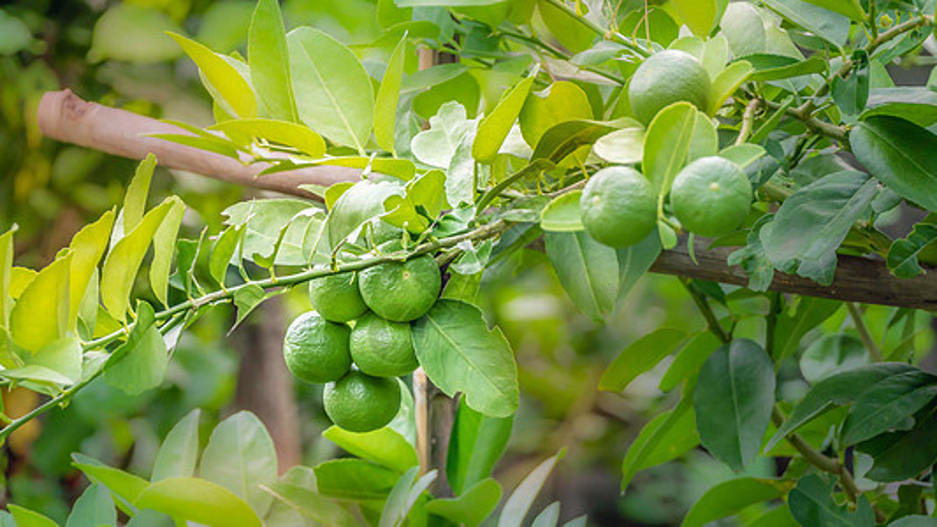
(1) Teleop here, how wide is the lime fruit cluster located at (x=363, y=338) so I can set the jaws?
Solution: 0.094 meters
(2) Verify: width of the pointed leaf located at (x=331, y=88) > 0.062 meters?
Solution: No
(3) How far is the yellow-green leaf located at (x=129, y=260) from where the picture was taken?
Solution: 0.696 meters
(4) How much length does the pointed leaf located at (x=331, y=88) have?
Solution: 0.082 meters
